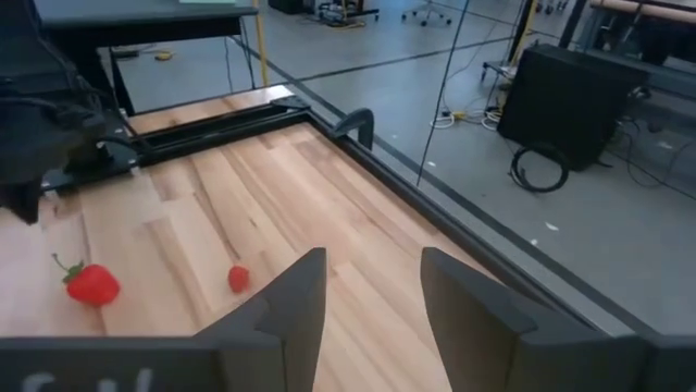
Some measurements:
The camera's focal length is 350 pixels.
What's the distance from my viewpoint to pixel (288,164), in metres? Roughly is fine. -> 0.57 m
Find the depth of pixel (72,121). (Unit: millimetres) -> 301 mm
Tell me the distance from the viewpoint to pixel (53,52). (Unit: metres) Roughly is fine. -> 0.42 m
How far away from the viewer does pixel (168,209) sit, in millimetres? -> 477 mm
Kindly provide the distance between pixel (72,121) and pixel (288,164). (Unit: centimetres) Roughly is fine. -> 31 cm
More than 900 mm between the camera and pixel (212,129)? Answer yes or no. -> no
